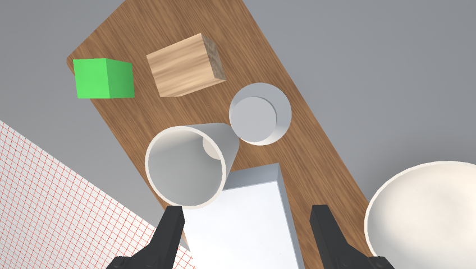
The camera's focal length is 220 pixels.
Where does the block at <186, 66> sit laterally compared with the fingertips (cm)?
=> Left 5.9 centimeters.
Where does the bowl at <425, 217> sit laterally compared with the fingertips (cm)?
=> Right 19.6 centimeters.
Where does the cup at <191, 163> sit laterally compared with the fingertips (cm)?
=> Left 5.8 centimeters.
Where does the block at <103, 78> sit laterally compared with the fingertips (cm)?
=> Left 15.7 centimeters.
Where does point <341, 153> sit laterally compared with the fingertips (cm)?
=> Right 10.8 centimeters.
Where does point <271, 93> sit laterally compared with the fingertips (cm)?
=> Right 1.8 centimeters.
